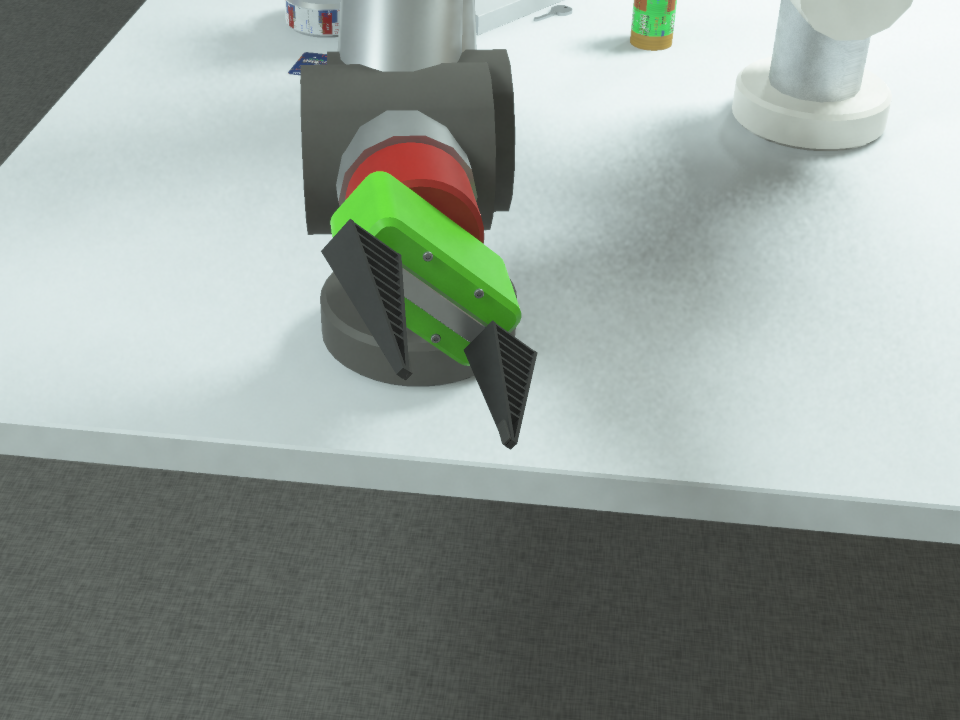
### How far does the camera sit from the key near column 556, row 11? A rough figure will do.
1.4 m

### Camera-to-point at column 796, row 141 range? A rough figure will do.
1.2 m

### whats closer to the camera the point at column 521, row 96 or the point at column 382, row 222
The point at column 382, row 222

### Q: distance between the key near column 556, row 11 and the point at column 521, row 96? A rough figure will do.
0.2 m

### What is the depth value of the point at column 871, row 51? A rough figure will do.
1.4 m

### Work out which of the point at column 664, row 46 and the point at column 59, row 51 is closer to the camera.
The point at column 664, row 46

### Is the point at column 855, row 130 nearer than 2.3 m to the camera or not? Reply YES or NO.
YES

